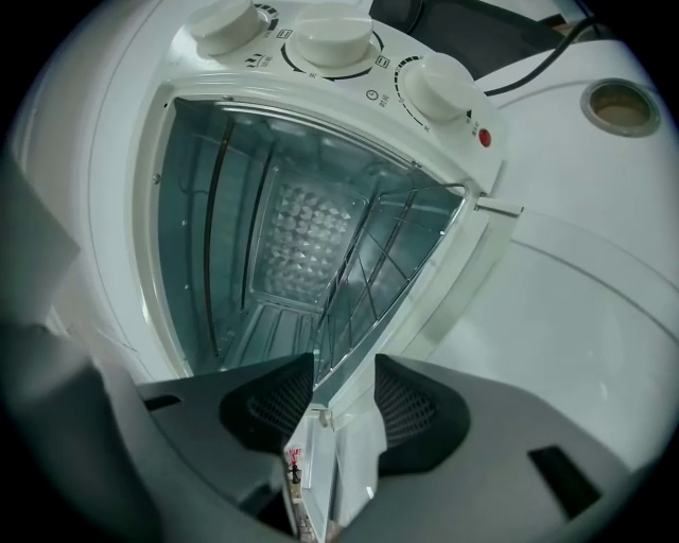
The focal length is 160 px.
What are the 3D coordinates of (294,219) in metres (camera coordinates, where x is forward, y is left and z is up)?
(0.314, 0.097, 0.115)

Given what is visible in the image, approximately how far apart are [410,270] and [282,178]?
0.28m

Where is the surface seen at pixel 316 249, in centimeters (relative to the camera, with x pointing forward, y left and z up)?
(35.2, 5.5, 5.5)

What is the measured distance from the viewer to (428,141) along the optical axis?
0.07m

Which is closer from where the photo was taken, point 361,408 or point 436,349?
point 436,349

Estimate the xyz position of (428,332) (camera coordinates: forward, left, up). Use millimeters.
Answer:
(113, -68, -45)

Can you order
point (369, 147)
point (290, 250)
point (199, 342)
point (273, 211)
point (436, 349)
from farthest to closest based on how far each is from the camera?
point (290, 250) > point (273, 211) > point (199, 342) > point (436, 349) > point (369, 147)

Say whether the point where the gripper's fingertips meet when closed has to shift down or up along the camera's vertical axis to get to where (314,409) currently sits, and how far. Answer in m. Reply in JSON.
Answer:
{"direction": "down", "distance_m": 0.161}

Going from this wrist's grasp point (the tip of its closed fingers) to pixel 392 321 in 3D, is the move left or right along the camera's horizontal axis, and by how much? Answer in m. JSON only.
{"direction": "right", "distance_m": 0.055}

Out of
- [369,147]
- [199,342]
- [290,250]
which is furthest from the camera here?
[290,250]

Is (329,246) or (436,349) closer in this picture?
(436,349)

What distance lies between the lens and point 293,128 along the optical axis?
87mm

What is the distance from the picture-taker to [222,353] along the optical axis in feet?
0.72

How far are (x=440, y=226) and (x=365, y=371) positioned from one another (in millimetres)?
163

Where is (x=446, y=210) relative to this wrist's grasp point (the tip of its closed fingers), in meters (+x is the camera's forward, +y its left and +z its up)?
(0.007, -0.093, 0.106)

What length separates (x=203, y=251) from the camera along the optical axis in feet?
0.47

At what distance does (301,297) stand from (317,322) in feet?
0.25

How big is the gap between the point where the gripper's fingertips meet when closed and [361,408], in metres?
0.13

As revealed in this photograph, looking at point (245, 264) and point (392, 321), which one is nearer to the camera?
point (392, 321)

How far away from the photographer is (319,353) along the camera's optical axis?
30.9 centimetres

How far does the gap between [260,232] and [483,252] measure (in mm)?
357

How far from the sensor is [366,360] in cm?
16.5

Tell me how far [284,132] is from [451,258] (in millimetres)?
156

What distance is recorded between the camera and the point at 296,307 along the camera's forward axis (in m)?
0.40

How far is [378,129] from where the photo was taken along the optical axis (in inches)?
2.68

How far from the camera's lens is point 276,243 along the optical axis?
13.03 inches

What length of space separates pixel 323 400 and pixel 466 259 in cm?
27.0
